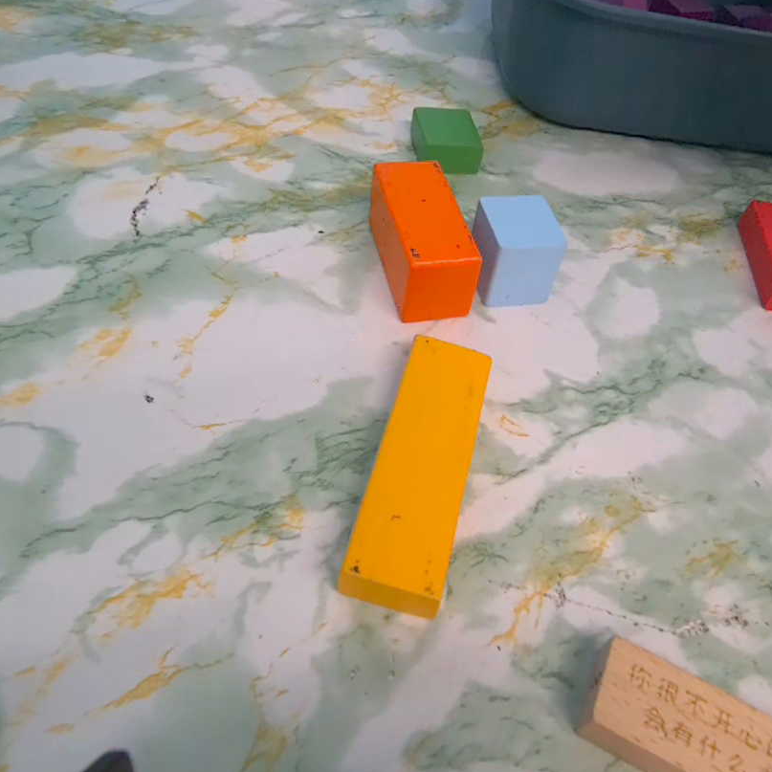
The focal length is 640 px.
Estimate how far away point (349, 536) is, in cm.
20.5
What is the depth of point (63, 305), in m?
0.237
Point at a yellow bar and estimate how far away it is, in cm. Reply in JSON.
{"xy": [394, 572], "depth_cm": 18.4}
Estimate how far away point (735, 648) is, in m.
0.205
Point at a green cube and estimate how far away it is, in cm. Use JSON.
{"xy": [445, 138], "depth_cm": 31.4}
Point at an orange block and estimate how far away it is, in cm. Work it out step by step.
Pixel: (420, 233)
Endpoints: (400, 163), (449, 316)
Span in the image = sqrt((449 - 400)^2 + (316 - 163)^2) = 161 px
Physical span ≈ 6.5 cm
Depth = focal length * physical span / span in the image = 640 * 6.5 / 161 = 25.8 cm
